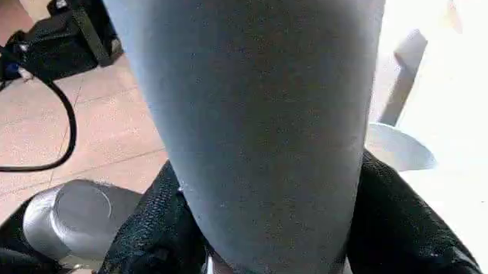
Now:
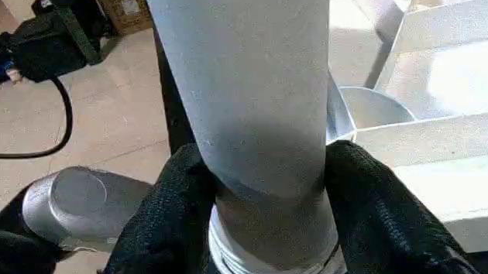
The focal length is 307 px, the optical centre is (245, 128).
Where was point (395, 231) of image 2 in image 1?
on the gripper
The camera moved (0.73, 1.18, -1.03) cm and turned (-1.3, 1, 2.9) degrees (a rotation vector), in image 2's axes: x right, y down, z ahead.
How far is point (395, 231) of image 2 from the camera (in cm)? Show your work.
Same point in image 1: it moves with the camera, so can't triangulate
Estimated depth: about 6.8 cm
